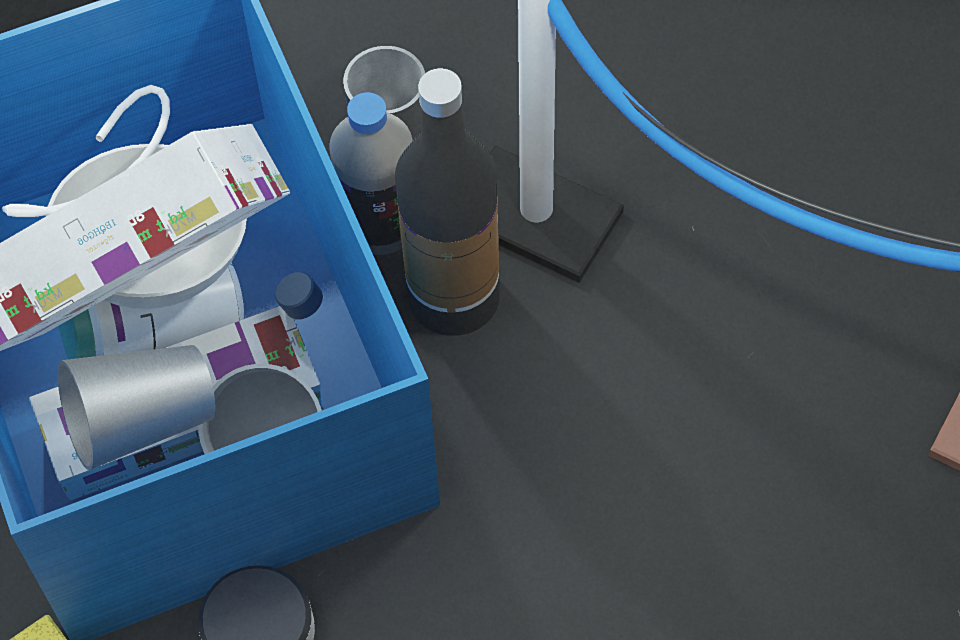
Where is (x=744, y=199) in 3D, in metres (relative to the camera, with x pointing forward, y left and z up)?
(1.581, -0.197, 0.090)

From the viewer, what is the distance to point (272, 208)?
1.792 meters

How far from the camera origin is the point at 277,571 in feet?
5.261

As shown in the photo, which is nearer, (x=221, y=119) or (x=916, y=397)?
(x=916, y=397)

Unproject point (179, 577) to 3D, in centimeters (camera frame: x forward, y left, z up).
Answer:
(158.4, 22.4, -19.2)

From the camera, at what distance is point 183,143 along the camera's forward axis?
137.5 cm

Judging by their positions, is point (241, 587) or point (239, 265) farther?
point (239, 265)

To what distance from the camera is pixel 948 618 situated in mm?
1610

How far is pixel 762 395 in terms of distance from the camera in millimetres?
1702

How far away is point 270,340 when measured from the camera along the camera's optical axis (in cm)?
165.0

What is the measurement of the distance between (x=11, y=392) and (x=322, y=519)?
11.78 inches

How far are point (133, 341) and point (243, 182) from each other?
0.263m

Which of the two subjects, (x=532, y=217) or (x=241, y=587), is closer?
(x=241, y=587)

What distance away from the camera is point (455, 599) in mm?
1626

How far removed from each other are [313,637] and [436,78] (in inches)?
17.16

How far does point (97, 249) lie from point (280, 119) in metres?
0.363

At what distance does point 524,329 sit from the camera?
5.694 feet
